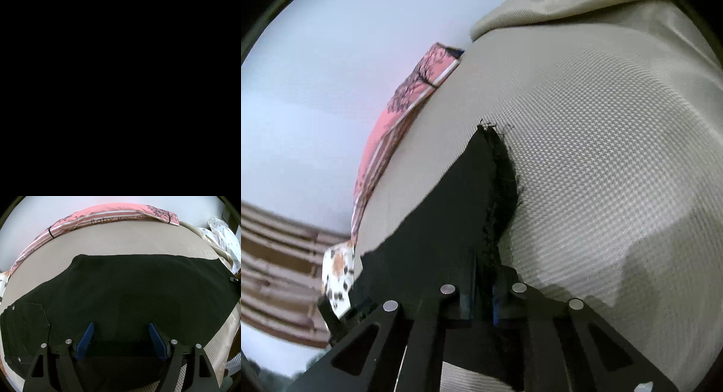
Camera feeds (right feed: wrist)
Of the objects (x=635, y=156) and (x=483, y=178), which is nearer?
(x=635, y=156)

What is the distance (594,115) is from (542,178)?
0.193 feet

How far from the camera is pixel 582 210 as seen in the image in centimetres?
9.3

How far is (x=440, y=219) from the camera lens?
0.636 ft

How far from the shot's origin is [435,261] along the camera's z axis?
0.183 m

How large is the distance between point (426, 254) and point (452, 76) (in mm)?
358

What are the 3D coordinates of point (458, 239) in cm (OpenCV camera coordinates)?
(-2.0, 3.1, 15.9)

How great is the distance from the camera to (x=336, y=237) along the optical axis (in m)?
1.159

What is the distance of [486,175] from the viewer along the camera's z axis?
0.490 ft

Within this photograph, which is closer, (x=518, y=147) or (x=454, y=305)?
(x=454, y=305)

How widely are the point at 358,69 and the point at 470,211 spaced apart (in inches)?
25.21

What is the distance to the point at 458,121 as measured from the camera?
0.241 meters

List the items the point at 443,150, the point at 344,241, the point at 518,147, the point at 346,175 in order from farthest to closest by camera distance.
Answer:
the point at 344,241
the point at 346,175
the point at 443,150
the point at 518,147

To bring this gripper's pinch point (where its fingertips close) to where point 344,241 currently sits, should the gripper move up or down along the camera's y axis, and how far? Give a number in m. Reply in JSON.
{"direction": "down", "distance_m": 0.267}

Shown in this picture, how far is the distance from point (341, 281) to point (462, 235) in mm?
1082

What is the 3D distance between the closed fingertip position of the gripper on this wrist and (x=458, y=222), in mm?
47

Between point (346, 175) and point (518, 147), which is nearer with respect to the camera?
point (518, 147)

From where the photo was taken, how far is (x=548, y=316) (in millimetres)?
61

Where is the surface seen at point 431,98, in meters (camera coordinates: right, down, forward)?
(-0.119, -0.254, 0.381)

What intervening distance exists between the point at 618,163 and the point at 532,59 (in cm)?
15.8

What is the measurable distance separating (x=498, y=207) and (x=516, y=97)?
11.5 cm

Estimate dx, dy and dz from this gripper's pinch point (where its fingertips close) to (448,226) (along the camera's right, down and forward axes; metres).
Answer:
(-0.034, -0.015, 0.050)

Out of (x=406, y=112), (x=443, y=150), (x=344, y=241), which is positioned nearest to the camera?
(x=443, y=150)

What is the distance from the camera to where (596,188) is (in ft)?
0.291

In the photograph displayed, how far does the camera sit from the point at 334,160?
65.5cm

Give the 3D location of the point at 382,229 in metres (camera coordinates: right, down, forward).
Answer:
(-0.241, 0.059, 0.403)

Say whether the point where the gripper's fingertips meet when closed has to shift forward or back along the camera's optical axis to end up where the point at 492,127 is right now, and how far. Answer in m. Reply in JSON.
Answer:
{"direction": "forward", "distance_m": 0.042}
